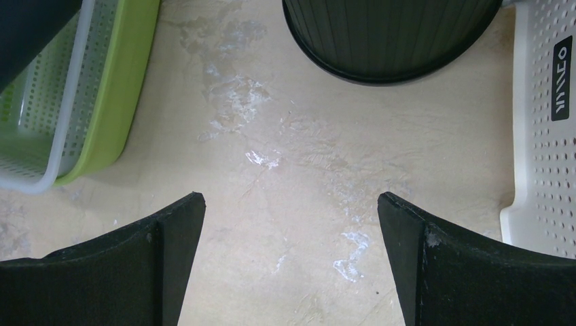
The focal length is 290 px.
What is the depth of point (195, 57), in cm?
39.6
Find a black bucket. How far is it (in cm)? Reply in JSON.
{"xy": [380, 42], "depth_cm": 25.1}
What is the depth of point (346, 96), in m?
0.34
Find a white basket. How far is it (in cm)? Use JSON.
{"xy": [538, 220], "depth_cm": 24.7}
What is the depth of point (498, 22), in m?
0.30
